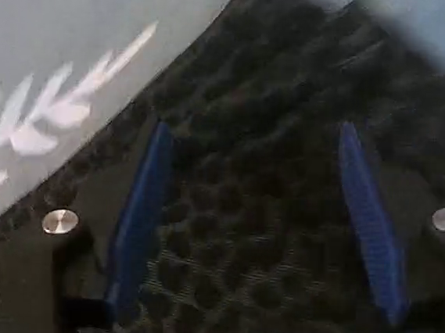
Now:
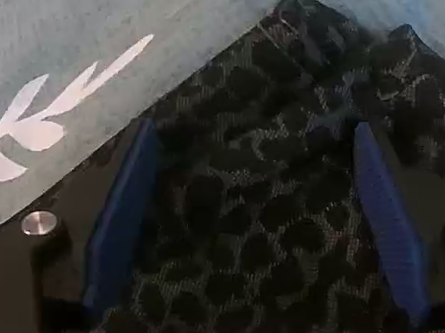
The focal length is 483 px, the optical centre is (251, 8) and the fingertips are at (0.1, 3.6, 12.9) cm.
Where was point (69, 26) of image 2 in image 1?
[88, 20]
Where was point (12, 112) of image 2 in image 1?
[45, 97]
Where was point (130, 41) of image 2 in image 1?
[140, 29]
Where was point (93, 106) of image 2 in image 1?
[111, 87]
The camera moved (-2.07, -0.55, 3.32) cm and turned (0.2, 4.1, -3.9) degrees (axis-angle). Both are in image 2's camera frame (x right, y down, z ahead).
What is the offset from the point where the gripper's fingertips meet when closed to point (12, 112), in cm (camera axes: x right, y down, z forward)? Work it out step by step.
Match in image 1: (45, 97)
Lens distortion: too large to triangulate
Depth by eye ≈ 16.4 cm
Right of the camera ≈ -9.1 cm
Down from the camera ≈ 4.0 cm
From the fingertips = (right, down, depth) - fingertips = (-9.1, 4.0, 16.4) - (0.1, 3.6, 12.9) = (-9.2, 0.4, 3.5) cm
If I closed now, would that point be between the fingertips? no
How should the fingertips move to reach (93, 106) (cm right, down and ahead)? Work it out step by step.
Match in image 1: (111, 87)
Lens distortion: large, but it has little effect on this depth
Corrected for the turn = (111, 87) rotated by (-0.2, -4.1, 3.9) degrees = (67, 80)
Parallax in x = 67 - 93 = -26 px
Pixels from centre = 67 - 251 = -184 px
Depth = (focal length · move right - pixels from centre · move ahead) / parallax = (483 · (-2.07) - (-184) · 3.32) / (-26) = (-999.81 - (-610.88)) / (-26) = -388.93 / (-26) = 15.0 cm
Right of the camera ≈ -5.2 cm
Down from the camera ≈ 3.2 cm
From the fingertips = (right, down, depth) - fingertips = (-5.2, 3.2, 15.0) - (0.1, 3.6, 12.9) = (-5.3, -0.4, 2.1) cm
If I closed now, would that point be between the fingertips? no
